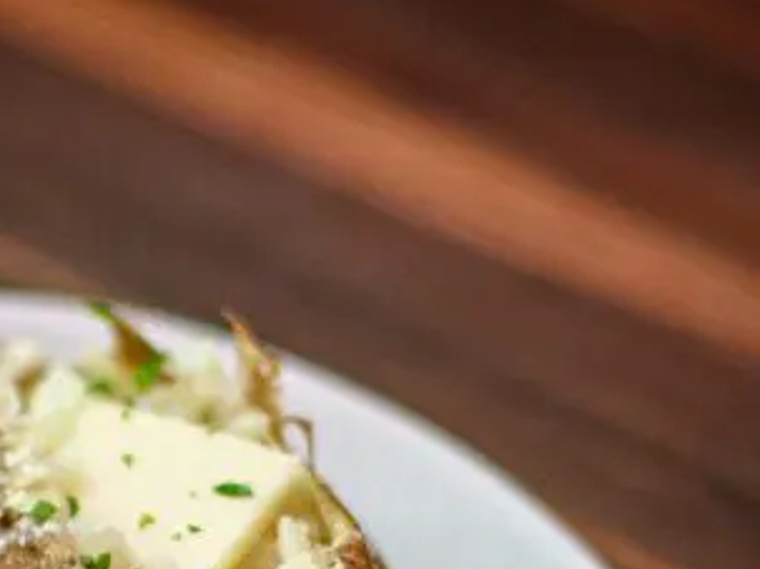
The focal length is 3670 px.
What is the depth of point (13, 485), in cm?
49.4
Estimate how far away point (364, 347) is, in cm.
63.8
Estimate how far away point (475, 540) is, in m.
0.555
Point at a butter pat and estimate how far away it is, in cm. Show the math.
Position in the image: (179, 490)
Edge pixels: (56, 454), (312, 510)
Apparent size = √((312 − 56)² + (510 − 454)²) = 262 px
Real size ≈ 3.5 cm
Distance = focal length × real size / apparent size = 3670 × 3.5 / 262 = 49.0 cm
